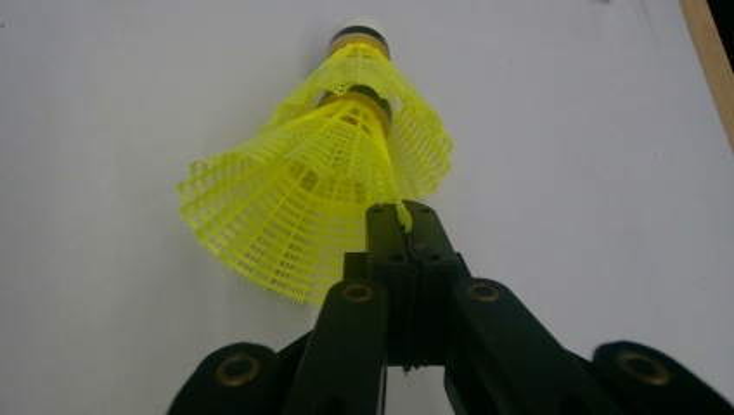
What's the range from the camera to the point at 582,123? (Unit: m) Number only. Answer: 0.23
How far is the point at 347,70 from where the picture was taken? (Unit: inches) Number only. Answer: 4
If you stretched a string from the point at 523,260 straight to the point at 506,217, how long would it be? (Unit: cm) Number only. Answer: 2
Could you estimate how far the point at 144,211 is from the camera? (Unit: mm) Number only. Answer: 129
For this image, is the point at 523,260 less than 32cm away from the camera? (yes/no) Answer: yes
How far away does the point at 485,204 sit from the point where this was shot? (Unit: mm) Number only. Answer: 184
